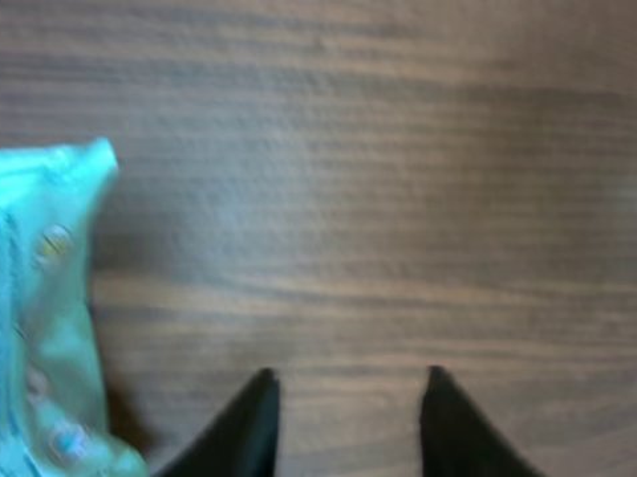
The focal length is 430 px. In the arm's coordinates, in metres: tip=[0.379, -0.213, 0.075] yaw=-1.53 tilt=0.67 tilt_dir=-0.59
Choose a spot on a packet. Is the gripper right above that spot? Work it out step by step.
Packet: pixel (12, 418)
Going straight down, the gripper lands at: (252, 338)
Gap right in the image ≈ -0.071 m
Gap up in the image ≈ -0.013 m
Image right, in the arm's axes = (cos(yaw), sin(yaw)) = (cos(-1.53), sin(-1.53)) = (0.041, -0.999)
Image up, in the arm's axes = (-sin(yaw), cos(yaw)) = (0.999, 0.041)
Move = gap right × image right + gap up × image up = -0.071 × (0.041, -0.999) + (-0.013) × (0.999, 0.041) = (-0.016, 0.070) m
New position = tip + move = (0.379, -0.213) + (-0.016, 0.070) = (0.363, -0.143) m
Distance to move = √((-0.016)² + 0.070²) = 0.072 m
Lined up (within 0.02 m)? 0.072 ≥ 0.02, so no
